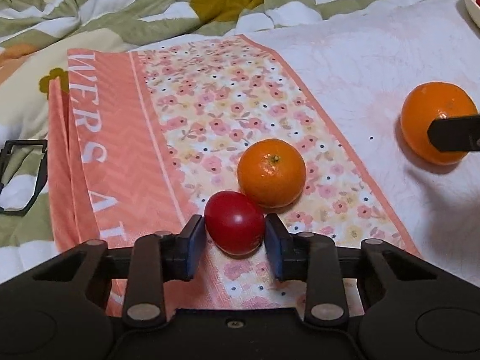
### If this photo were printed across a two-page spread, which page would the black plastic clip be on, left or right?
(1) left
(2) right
(1) left

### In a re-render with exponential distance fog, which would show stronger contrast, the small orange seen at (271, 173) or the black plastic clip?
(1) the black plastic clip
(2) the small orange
(2) the small orange

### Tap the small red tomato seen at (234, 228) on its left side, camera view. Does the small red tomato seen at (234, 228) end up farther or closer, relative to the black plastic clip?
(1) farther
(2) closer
(1) farther

